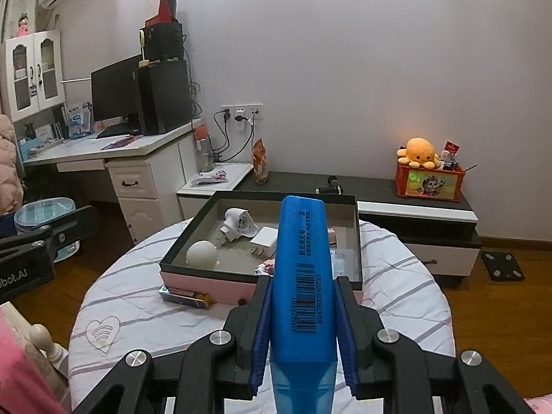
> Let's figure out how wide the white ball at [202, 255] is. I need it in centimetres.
4.3 centimetres.
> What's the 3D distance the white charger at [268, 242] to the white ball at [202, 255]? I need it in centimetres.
11.6 centimetres.
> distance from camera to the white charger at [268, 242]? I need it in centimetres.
44.8 centimetres.
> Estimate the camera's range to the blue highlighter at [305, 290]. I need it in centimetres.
10.4 centimetres.
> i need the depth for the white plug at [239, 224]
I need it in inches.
19.2 inches.
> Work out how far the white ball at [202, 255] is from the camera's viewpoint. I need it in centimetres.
36.9 centimetres.
